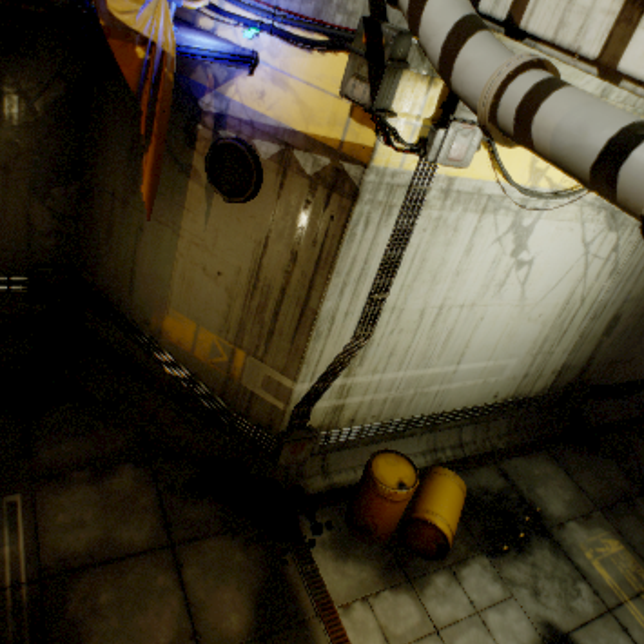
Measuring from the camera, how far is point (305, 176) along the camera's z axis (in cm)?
690

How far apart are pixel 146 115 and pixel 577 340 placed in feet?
28.5

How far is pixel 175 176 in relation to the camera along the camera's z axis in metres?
7.90

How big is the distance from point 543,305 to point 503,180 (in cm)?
311

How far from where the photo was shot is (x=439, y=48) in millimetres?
4163

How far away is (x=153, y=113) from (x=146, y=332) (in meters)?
3.80

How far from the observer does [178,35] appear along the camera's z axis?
20.3ft

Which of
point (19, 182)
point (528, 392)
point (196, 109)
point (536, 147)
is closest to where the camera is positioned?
point (536, 147)

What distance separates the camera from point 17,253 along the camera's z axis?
9.20m

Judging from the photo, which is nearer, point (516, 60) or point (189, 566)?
point (516, 60)

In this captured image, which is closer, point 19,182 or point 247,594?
point 247,594

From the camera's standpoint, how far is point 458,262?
8.07 meters

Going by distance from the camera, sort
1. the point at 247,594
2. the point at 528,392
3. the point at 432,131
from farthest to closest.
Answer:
the point at 528,392, the point at 247,594, the point at 432,131

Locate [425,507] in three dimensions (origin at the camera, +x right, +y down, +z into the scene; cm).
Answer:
(159, 274, 881)

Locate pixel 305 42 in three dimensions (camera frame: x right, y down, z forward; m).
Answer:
(-0.16, -3.05, 6.14)

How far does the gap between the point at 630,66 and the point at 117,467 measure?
8.30 metres

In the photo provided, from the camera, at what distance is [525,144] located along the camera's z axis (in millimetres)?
3684

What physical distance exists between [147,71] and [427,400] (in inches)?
259

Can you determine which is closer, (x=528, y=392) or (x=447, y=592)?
(x=447, y=592)

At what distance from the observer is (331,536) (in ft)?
29.3

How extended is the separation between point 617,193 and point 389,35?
3271 millimetres

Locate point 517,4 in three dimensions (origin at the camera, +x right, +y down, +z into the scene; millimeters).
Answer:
(1556, -2525, 4274)

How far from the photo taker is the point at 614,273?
1002cm
